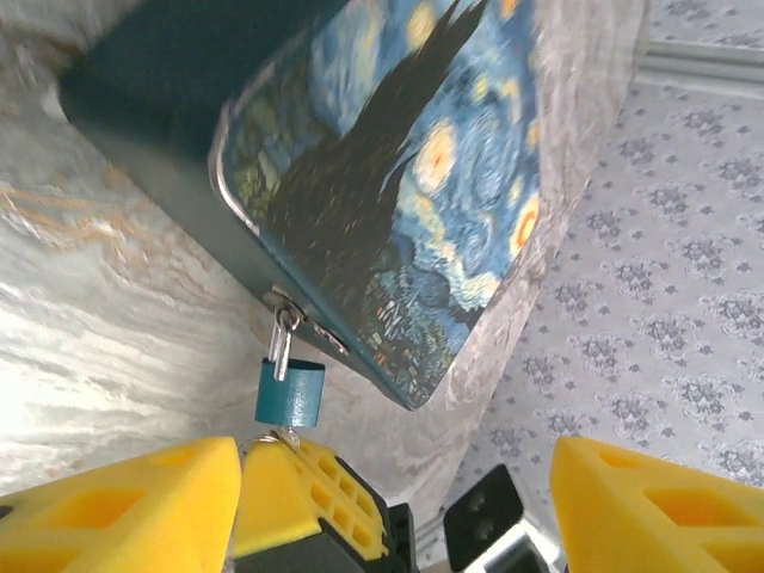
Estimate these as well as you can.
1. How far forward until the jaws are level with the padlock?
7.4 centimeters
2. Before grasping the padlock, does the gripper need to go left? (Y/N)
Y
